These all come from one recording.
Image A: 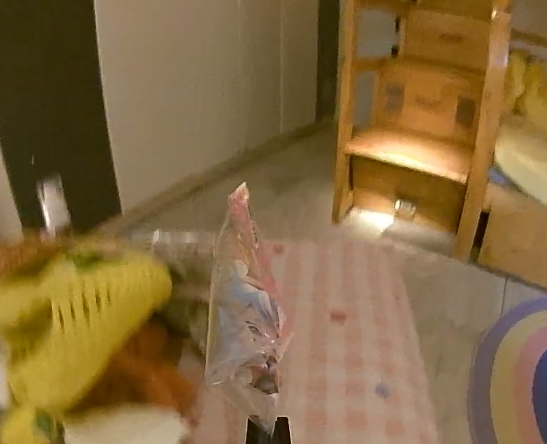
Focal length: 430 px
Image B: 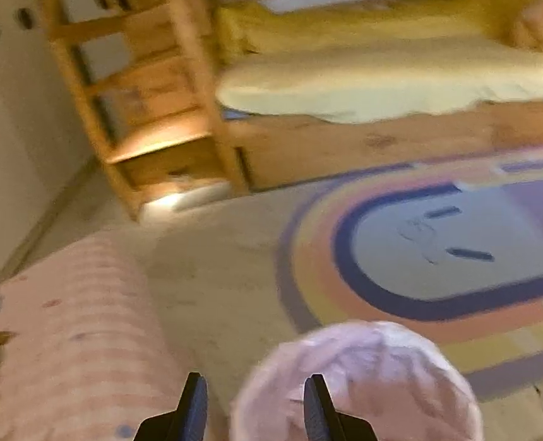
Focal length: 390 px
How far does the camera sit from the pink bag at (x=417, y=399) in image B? Around 436 millimeters.
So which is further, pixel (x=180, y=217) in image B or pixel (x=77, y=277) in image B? Pixel (x=180, y=217) in image B.
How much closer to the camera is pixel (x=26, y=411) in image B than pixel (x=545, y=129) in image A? 1305 millimeters.
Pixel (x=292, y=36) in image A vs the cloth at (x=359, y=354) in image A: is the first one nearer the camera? No.
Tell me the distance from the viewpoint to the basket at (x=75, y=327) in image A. Around 193 millimeters.
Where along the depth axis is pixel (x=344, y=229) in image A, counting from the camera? Around 1455 millimeters.
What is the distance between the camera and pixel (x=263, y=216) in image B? Around 1282 millimeters.
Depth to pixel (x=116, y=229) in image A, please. Around 1432 millimeters.
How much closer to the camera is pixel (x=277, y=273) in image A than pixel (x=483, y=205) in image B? 619 millimeters.
